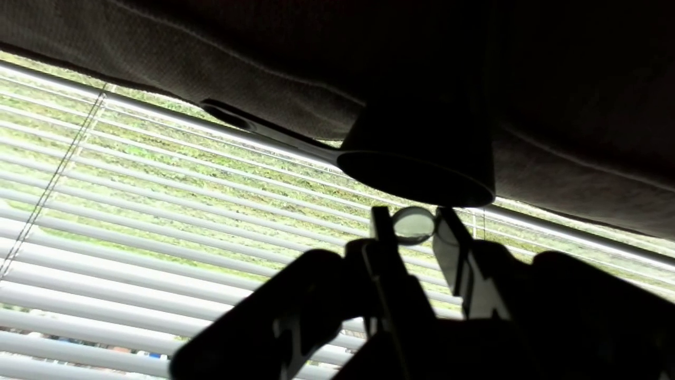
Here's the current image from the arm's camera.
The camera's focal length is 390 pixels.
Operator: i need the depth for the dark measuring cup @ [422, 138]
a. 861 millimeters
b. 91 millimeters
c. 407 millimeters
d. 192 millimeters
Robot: d. 192 millimeters
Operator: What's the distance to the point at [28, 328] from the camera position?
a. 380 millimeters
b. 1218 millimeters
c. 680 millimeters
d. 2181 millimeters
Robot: a. 380 millimeters
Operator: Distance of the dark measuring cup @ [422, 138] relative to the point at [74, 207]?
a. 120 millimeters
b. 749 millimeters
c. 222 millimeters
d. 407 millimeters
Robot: d. 407 millimeters
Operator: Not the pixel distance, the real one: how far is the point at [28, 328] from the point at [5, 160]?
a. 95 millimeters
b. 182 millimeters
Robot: b. 182 millimeters
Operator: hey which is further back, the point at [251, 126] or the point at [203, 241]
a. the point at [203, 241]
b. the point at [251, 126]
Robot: a. the point at [203, 241]
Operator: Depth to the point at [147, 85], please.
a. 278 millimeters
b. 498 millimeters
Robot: a. 278 millimeters
